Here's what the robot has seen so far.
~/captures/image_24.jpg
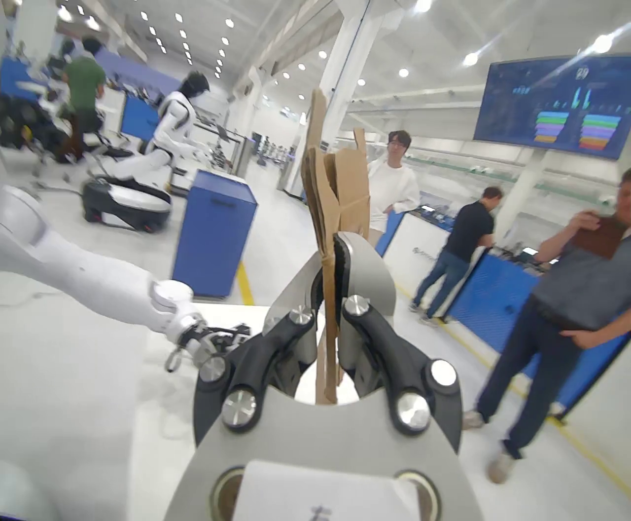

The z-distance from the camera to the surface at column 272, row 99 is 6.2m.
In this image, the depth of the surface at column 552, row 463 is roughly 1.5m.
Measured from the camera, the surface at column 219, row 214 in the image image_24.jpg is 1.5m away.
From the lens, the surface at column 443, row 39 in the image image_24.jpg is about 3.5m away.
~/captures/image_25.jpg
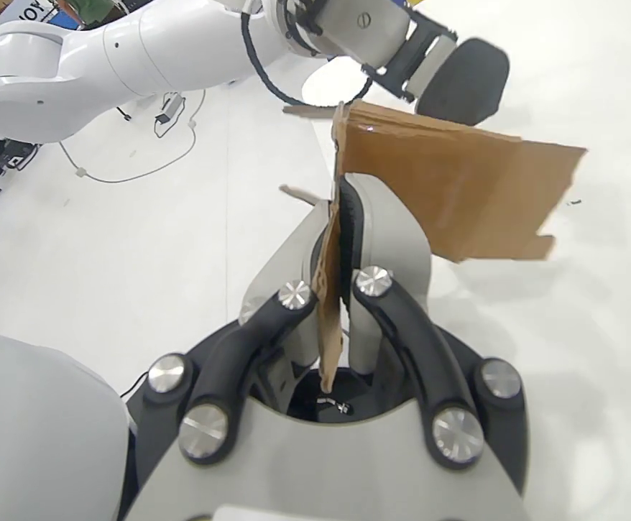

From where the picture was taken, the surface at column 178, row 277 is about 1.8m away.
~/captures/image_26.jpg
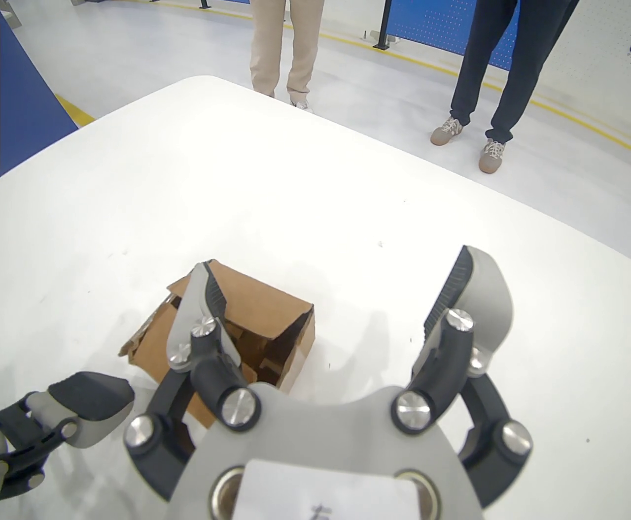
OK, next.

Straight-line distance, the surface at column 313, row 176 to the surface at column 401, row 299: 0.2m.
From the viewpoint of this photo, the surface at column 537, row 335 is 0.2m away.
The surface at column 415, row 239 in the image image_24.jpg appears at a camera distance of 3.6m.
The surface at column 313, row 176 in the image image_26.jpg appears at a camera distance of 0.3m.
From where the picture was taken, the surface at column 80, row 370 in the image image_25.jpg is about 0.4m away.
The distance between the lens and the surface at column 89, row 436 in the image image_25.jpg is 0.3m.
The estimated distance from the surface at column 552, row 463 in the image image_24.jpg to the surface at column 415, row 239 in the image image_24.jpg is 2.8m.
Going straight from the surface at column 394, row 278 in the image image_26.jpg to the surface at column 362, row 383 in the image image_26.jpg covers 0.1m.
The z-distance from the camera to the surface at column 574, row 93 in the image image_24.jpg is 2.2m.
